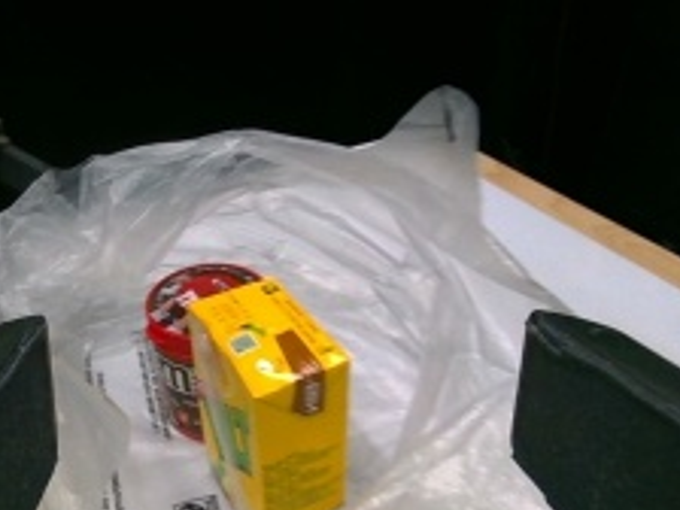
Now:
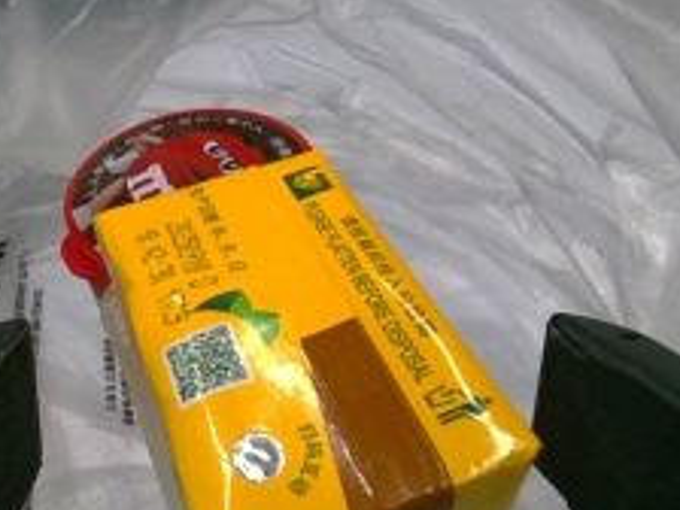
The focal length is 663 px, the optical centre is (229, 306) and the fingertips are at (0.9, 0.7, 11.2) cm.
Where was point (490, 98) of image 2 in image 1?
[349, 246]
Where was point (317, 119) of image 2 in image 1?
[261, 266]
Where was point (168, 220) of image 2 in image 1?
[219, 303]
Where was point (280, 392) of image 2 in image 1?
[269, 350]
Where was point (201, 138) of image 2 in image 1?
[210, 277]
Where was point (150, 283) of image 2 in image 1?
[218, 322]
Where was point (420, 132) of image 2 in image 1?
[318, 268]
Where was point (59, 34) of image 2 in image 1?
[131, 225]
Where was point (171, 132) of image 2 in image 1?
[194, 275]
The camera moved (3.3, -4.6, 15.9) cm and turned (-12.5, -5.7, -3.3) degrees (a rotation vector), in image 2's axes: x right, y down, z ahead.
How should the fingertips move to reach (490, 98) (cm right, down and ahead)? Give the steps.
Same point in image 1: (349, 246)
Lens distortion: small
Without the rotation = (349, 246) rotated by (12.5, 5.7, 3.3) degrees = (434, 101)
Disparity in x = 434 − 490 = -56 px
Pixels from centre = 434 − 229 = 205 px
Depth = (focal length × move right − pixels from centre × move ahead) / disparity = (663 × 3.3 − 205 × 15.9) / (-56) = (2187.9 − 3259.5) / (-56) = -1071.6 / (-56) = 19.1 cm
Right of the camera = (x − centre x) × depth / focal length = (490 − 229) × 19.1 / 663 = 7.5 cm
Down from the camera = (y − centre y) × depth / focal length = (98 − 306) × 19.1 / 663 = -6.0 cm
From the fingertips = (right, down, depth) − fingertips = (7.5, -6.0, 19.1) − (0.9, 0.7, 11.2) = (6.6, -6.7, 7.9) cm
Is that point where the fingertips would close? no
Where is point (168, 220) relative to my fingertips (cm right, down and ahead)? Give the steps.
Same point in image 1: (219, 303)
Lens distortion: small
Without the rotation = (219, 303) rotated by (12.5, 5.7, 3.3) degrees = (290, 157)
Disparity in x = 290 − 168 = 122 px
Pixels from centre = 290 − 229 = 61 px
Depth = (focal length × move right − pixels from centre × move ahead) / disparity = (663 × 3.3 − 61 × 15.9) / 122 = (2187.9 − 969.9) / 122 = 1218 / 122 = 10.0 cm
Right of the camera = (x − centre x) × depth / focal length = (168 − 229) × 10.0 / 663 = -0.9 cm
Down from the camera = (y − centre y) × depth / focal length = (220 − 306) × 10.0 / 663 = -1.3 cm
From the fingertips = (right, down, depth) − fingertips = (-0.9, -1.3, 10.0) − (0.9, 0.7, 11.2) = (-1.8, -2.0, -1.2) cm
Is that point where the fingertips would close? no
